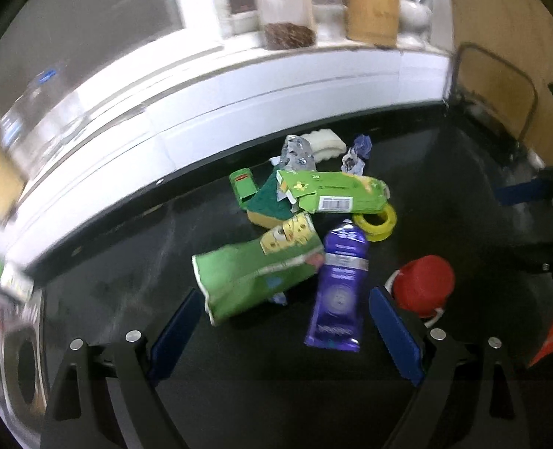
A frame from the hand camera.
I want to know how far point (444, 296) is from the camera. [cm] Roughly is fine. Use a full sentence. From the lens, point (444, 296) is about 17 centimeters away.
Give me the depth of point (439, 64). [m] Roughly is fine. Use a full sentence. The camera sees point (439, 64) at a depth of 0.31 meters.
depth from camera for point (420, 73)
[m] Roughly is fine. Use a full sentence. Point (420, 73) is at a depth of 0.33 meters.
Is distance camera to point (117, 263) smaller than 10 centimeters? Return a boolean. False
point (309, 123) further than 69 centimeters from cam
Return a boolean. False
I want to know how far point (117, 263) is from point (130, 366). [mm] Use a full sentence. The vector from point (117, 263) to point (130, 366) has a length of 328 millimeters.
